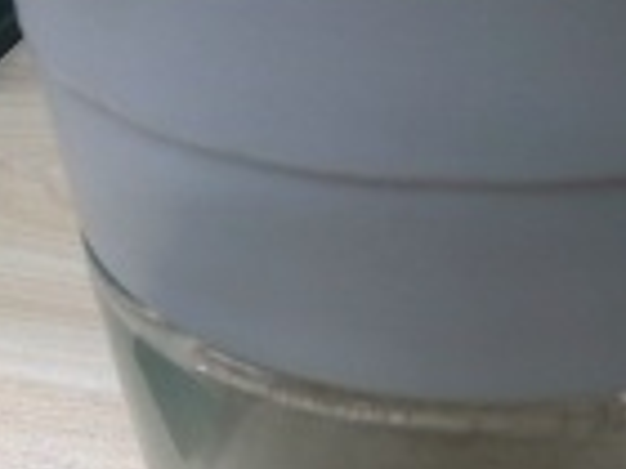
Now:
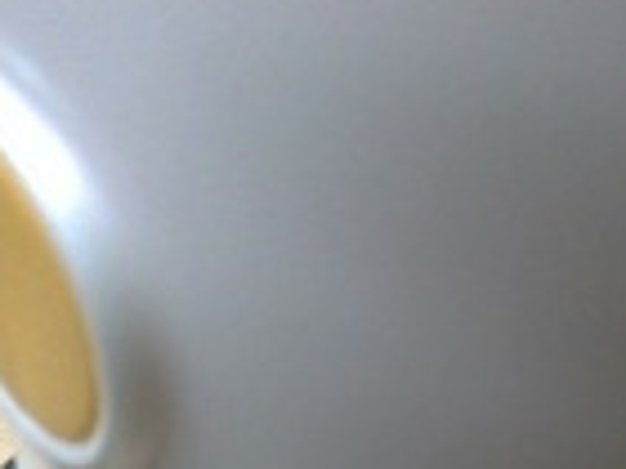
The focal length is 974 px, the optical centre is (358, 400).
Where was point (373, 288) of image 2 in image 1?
out of view
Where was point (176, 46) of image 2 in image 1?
out of view
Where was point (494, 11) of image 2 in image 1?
out of view
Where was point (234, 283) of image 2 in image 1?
out of view
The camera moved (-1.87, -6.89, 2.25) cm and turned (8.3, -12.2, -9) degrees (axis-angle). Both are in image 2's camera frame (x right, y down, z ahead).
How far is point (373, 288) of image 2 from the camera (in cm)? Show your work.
Match in image 1: out of view, so can't triangulate
Depth: about 4.4 cm
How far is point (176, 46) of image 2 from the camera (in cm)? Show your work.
Match in image 1: out of view, so can't triangulate
Depth: about 4.1 cm
